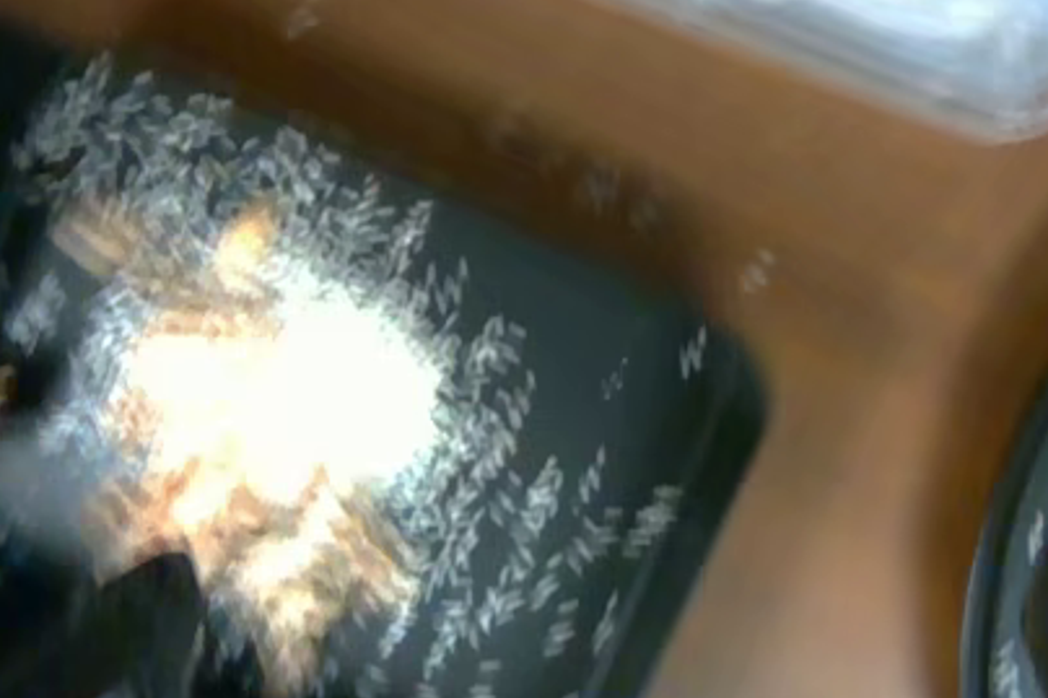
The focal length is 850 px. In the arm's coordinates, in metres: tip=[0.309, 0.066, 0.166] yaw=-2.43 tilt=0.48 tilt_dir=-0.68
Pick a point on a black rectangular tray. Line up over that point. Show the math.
Black rectangular tray: at (647, 385)
Spot straight below the gripper: (669, 404)
Error right in the image ≈ -0.008 m
Error up in the image ≈ 0.007 m
Image right, in the arm's axes = (cos(yaw), sin(yaw)) = (cos(-2.43), sin(-2.43)) = (-0.757, -0.653)
Image up, in the arm's axes = (-sin(yaw), cos(yaw)) = (0.653, -0.757)
Move = error right × image right + error up × image up = -0.008 × (-0.757, -0.653) + 0.007 × (0.653, -0.757) = (0.011, 0.000) m
New position = tip + move = (0.309, 0.066) + (0.011, 0.000) = (0.320, 0.066) m
Distance to move = √(0.011² + 0.000²) = 0.011 m
Lined up before moving (within 0.02 m)? 0.011 < 0.02, so yes
